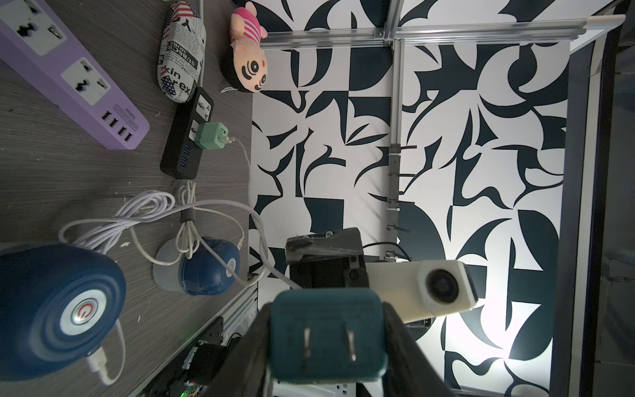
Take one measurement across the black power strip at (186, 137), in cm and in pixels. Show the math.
Physical size ≈ 16.1 cm
Edges: (176, 178), (199, 86)
Size in pixels = √((199 − 176)² + (178 − 86)²) = 95 px
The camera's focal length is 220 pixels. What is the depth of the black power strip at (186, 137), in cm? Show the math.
Distance from the camera = focal length × physical size ÷ size in pixels = 220 × 16.1 ÷ 95 = 37.3 cm
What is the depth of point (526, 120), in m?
0.669
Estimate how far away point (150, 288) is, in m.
0.361
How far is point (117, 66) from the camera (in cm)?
29.2
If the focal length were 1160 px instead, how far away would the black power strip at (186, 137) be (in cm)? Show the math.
Distance from the camera = focal length × physical size ÷ size in pixels = 1160 × 16.1 ÷ 95 = 196.6 cm
